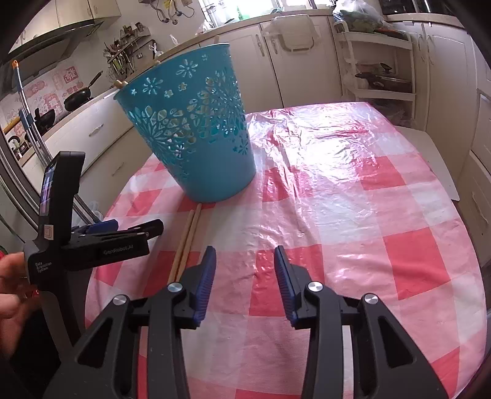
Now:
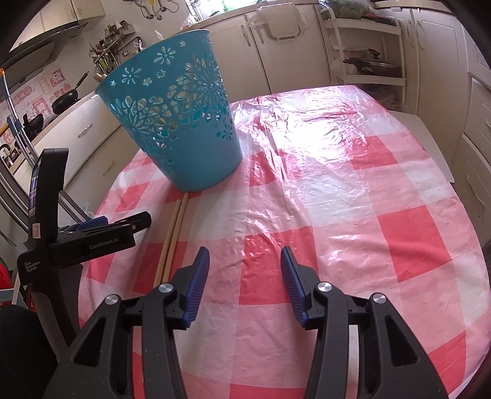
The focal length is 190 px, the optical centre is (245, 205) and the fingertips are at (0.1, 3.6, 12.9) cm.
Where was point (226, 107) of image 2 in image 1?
[243, 122]
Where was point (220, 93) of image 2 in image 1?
[238, 108]
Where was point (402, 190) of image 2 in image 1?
[408, 212]
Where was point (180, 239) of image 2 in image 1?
[193, 249]
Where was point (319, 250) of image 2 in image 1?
[327, 268]
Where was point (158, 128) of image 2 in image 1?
[176, 140]
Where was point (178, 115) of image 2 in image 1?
[197, 129]
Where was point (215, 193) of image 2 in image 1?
[229, 206]
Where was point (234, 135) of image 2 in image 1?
[249, 150]
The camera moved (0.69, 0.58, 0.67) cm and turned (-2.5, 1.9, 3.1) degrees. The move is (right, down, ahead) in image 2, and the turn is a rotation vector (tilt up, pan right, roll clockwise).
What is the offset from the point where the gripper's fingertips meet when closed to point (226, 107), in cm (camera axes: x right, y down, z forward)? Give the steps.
In image 1: (243, 122)
Lens distortion: too large to triangulate
Estimated depth ≈ 17.8 cm
Right of the camera ≈ -2.0 cm
Down from the camera ≈ -10.2 cm
Offset = (right, down, depth) − fingertips = (-2.0, -10.2, 17.8) − (0.1, 3.6, 12.9) = (-2.1, -13.8, 4.9) cm
Would closing now pinch that exact spot? no
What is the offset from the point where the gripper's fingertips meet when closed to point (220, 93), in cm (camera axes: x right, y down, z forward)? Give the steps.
In image 1: (238, 108)
Lens distortion: too large to triangulate
Estimated depth ≈ 16.4 cm
Right of the camera ≈ -2.5 cm
Down from the camera ≈ -11.1 cm
Offset = (right, down, depth) − fingertips = (-2.5, -11.1, 16.4) − (0.1, 3.6, 12.9) = (-2.6, -14.7, 3.5) cm
Would closing now pinch that exact spot? no
